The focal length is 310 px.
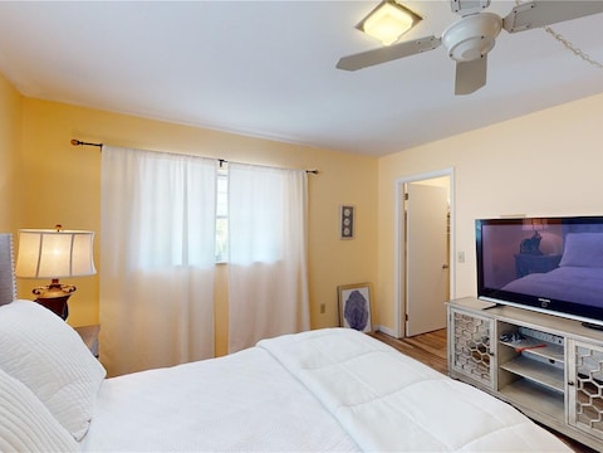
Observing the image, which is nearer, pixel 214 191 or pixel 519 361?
pixel 519 361

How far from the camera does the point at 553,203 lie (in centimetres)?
230

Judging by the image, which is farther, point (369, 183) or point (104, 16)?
point (369, 183)

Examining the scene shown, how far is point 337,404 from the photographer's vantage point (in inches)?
46.6

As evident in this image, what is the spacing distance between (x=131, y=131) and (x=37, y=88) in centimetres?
63

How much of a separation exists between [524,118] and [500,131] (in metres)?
0.21

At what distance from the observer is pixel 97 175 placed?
278 cm

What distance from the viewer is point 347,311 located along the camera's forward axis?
3.83 m

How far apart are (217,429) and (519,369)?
2.25 meters

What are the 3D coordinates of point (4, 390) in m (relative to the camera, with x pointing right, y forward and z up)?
(-0.75, 0.87, -0.42)

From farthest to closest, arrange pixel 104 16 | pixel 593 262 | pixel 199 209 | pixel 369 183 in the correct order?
pixel 369 183 → pixel 199 209 → pixel 593 262 → pixel 104 16

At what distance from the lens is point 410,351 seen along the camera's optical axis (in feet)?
11.1

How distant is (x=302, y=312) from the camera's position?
3.50 m

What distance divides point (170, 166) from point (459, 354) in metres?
3.07

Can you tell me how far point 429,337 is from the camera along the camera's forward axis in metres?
3.77

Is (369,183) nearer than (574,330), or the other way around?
(574,330)

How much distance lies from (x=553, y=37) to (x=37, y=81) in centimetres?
318

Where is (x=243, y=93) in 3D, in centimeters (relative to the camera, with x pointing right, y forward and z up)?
(-41, 233, 97)

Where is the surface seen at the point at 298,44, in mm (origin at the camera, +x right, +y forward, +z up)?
(-8, 1682, 980)

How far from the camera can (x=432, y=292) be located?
157 inches

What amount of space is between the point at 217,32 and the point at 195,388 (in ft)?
5.63

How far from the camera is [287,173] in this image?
347cm

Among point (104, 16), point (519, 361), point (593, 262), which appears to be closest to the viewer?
point (104, 16)
